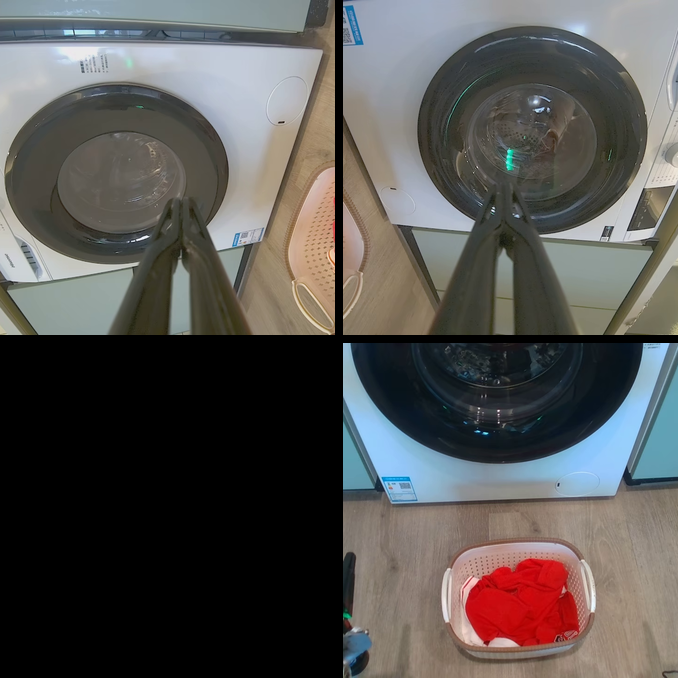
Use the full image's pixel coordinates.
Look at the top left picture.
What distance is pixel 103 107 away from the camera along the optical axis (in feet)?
1.345

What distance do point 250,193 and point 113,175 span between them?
392 millimetres

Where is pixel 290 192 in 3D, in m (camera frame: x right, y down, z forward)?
(0.370, 0.076, 0.673)

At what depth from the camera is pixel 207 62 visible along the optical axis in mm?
453

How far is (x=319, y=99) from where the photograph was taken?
0.544 metres

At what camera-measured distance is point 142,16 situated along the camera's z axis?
16.00 inches

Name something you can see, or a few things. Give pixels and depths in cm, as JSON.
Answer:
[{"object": "laundry basket", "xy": [311, 251], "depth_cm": 49.1}]

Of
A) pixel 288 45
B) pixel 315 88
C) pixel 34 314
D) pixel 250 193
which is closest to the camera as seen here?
pixel 288 45

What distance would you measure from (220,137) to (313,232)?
0.292 m

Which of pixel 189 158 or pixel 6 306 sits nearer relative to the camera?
pixel 189 158

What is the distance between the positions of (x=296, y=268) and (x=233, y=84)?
424mm

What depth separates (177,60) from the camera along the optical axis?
1.443 ft

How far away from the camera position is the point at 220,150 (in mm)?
517

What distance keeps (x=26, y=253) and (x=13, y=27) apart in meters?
0.519

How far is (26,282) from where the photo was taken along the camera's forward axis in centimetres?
66.3

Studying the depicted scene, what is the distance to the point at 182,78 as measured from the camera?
1.496 ft

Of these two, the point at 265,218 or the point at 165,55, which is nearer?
the point at 165,55

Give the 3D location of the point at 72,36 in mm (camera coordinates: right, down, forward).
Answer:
(-172, -238, 416)
